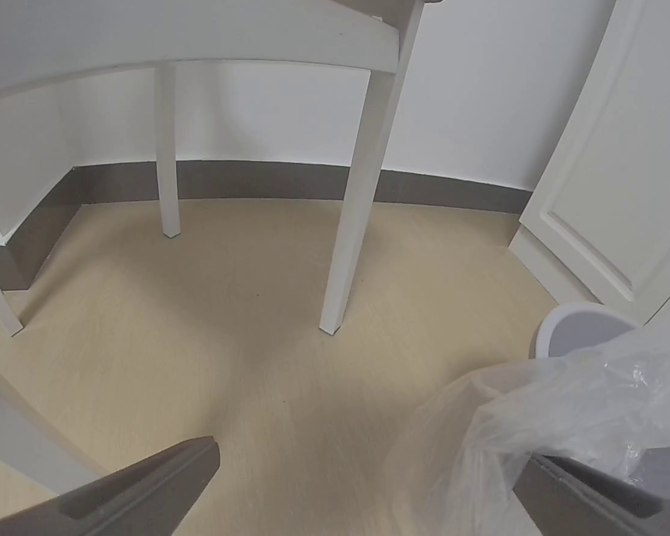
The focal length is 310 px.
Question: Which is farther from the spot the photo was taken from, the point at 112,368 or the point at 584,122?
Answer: The point at 584,122.

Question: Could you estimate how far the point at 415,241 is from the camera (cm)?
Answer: 71.5 centimeters.

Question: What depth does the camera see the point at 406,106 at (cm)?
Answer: 68.2 centimeters.

